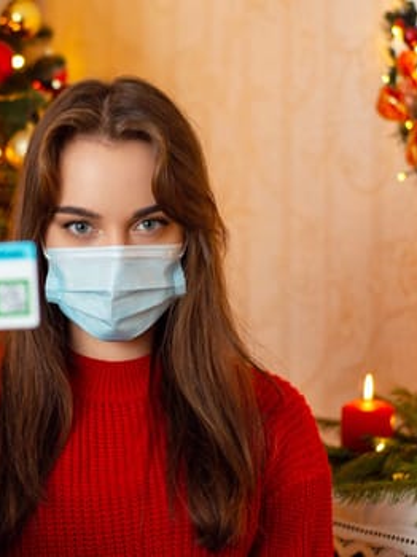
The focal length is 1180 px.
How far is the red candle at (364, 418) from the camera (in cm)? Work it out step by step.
Edges: (367, 373), (367, 451)
Physical size ≈ 13.2 cm
Size in pixels = 451 − 373 = 78 px
Distance from the camera = focal length × physical size ÷ size in pixels = 1180 × 13.2 ÷ 78 = 199.7 cm
